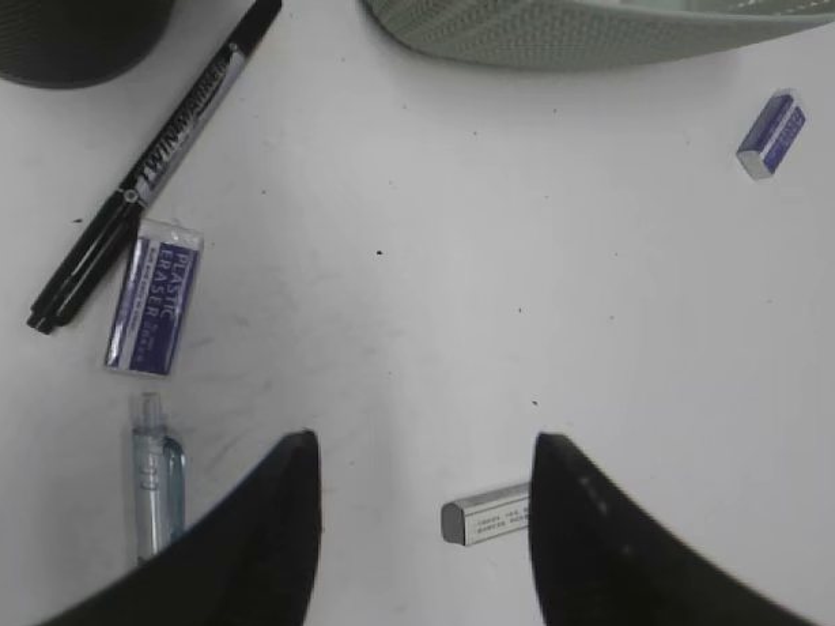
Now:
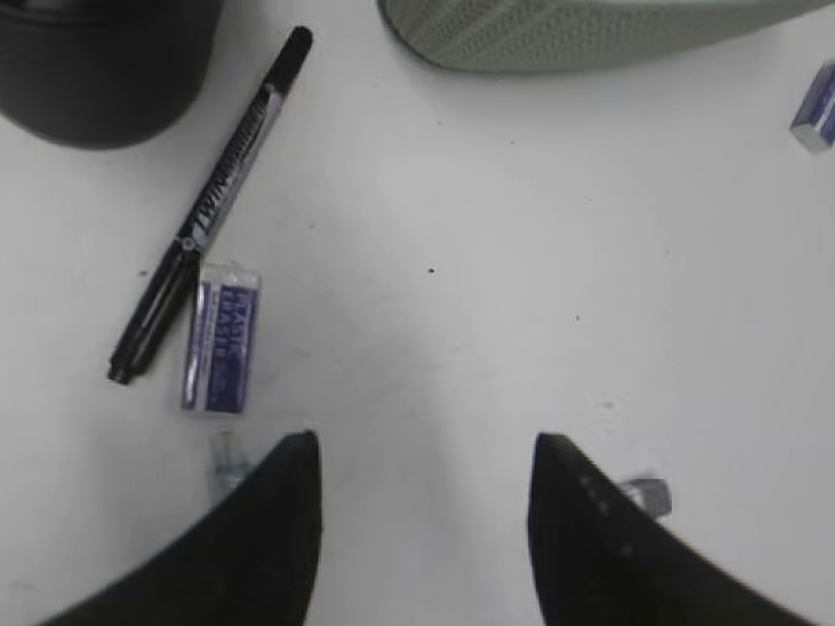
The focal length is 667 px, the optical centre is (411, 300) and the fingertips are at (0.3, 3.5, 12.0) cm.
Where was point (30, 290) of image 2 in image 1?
out of view
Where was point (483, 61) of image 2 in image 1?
[454, 48]
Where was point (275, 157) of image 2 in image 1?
[232, 117]
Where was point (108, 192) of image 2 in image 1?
[49, 133]
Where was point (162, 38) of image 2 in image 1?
out of view
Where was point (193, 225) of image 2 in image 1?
[138, 177]
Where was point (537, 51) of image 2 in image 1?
[509, 44]
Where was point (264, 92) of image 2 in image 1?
[227, 51]
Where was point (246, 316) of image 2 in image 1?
[184, 277]
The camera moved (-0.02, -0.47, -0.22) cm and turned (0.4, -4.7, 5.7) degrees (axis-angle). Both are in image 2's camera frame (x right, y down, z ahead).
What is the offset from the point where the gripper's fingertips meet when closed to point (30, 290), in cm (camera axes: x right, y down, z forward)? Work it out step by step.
Match in image 1: out of view, so can't triangulate
Depth: about 21.5 cm
Right of the camera: about -12.1 cm
Down from the camera: about -0.3 cm
Offset = (right, down, depth) - fingertips = (-12.1, -0.3, 21.5) - (0.3, 3.5, 12.0) = (-12.4, -3.8, 9.5) cm
Between the fingers? no
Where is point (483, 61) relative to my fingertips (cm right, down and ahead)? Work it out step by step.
Match in image 1: (454, 48)
Lens distortion: small
With the camera's turn undone = (454, 48) rotated by (-0.4, 4.7, -5.7) degrees = (484, 46)
Disparity in y = 46 - 61 = -15 px
Pixels from centre = 46 - 300 = -254 px
Depth = (focal length * move down - pixels from centre * move ahead) / disparity = (667 * (-0.47) - (-254) * (-0.22)) / (-15) = (-313.49 - 55.88) / (-15) = -369.37 / (-15) = 24.6 cm
Right of the camera = (x - centre x) * depth / focal length = (483 - 411) * 24.6 / 667 = 2.7 cm
Down from the camera = (y - centre y) * depth / focal length = (61 - 300) * 24.6 / 667 = -8.8 cm
Offset = (right, down, depth) - fingertips = (2.7, -8.8, 24.6) - (0.3, 3.5, 12.0) = (2.4, -12.3, 12.6) cm
Between the fingers? no
